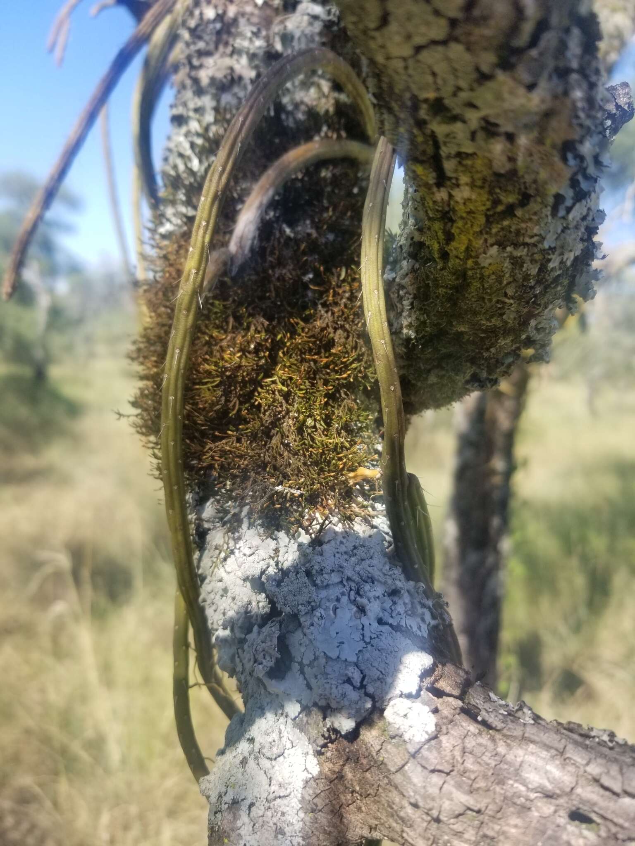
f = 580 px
Question: How wide should I open the fingers to get around the moss clump on branch located at 273,362 (inches)? Number only.
Answer: 2.5

Question: For my lab report, what is the width of the curved succulent stem located at 191,306 (inches)? Number only.
Answer: 0.2

